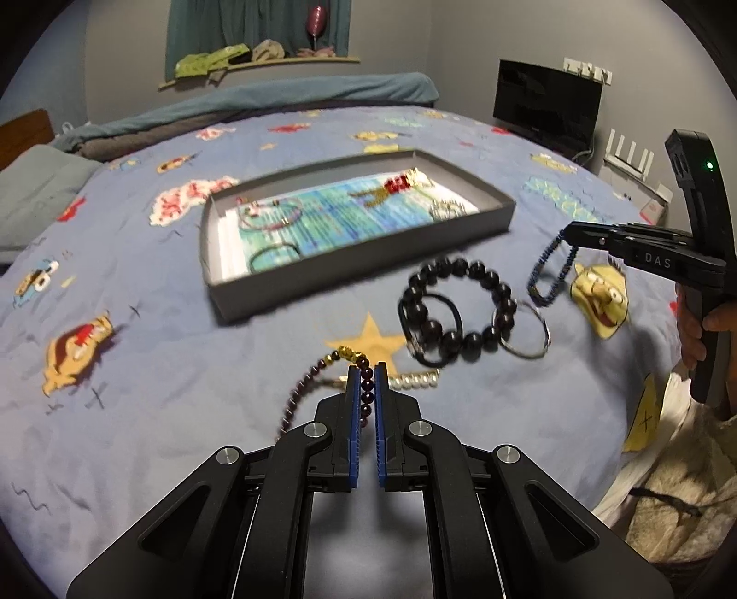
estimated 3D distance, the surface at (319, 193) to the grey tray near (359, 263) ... 6.7 inches
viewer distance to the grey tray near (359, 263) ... 8.2 inches
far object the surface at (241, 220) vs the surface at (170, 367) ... the surface at (241, 220)
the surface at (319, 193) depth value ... 13.0 inches
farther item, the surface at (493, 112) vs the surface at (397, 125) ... the surface at (493, 112)
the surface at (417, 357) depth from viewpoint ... 6.8 inches
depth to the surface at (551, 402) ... 6.0 inches
